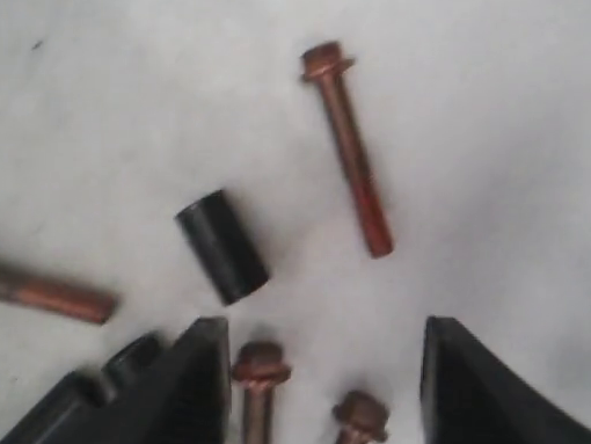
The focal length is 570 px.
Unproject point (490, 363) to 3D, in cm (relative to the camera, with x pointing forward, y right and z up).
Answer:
(9.4, 3.2, -2.3)

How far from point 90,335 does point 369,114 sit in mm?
125

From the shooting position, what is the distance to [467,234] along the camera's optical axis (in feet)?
0.712

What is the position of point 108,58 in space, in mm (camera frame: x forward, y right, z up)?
(198, -65, 57)

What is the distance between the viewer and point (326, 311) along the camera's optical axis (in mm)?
208

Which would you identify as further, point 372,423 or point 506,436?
point 372,423

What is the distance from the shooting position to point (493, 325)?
0.714 feet

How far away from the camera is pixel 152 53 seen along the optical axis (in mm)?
200

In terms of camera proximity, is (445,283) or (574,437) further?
(445,283)

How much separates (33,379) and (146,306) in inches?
1.64

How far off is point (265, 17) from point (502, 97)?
0.097 meters

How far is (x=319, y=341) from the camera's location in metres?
0.207

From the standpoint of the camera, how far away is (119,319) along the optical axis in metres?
0.197

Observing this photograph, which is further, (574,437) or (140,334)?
(140,334)

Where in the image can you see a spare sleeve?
(220,242)

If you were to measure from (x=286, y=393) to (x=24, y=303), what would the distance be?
3.62 inches

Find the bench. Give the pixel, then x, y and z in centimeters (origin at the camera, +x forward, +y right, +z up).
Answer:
[554, 118], at (22.4, 10.4, 4.1)

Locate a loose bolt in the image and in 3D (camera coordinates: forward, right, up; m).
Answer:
[350,147], at (0.205, 0.020, 0.027)

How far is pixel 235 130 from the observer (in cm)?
20.4

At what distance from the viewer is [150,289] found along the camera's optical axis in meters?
0.198
